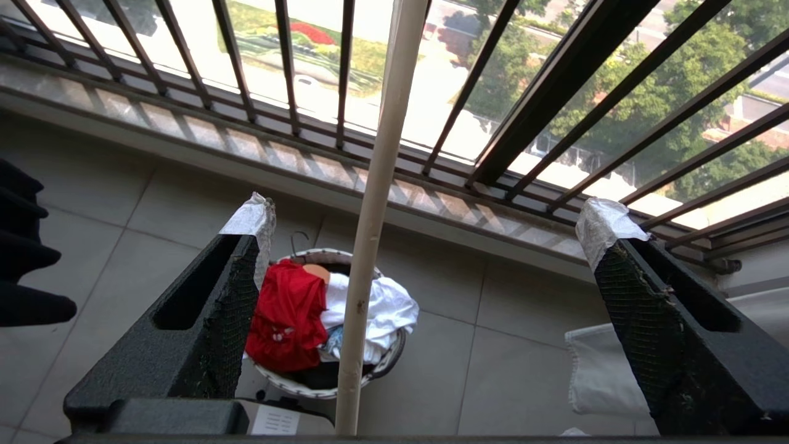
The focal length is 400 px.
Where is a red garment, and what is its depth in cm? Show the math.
Position in the image: (286, 337)
Endpoints: (277, 371), (305, 271)
Span in pixels = √((305 - 277)² + (371 - 271)²) = 104 px
Actual span ≈ 23.2 cm
Distance from the camera = focal length × actual span / span in pixels = 400 × 23.2 / 104 = 89.2 cm
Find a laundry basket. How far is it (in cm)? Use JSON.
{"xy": [330, 258], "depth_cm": 100.9}
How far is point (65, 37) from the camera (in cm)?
103.3
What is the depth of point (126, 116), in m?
1.09
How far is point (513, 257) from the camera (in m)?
1.31
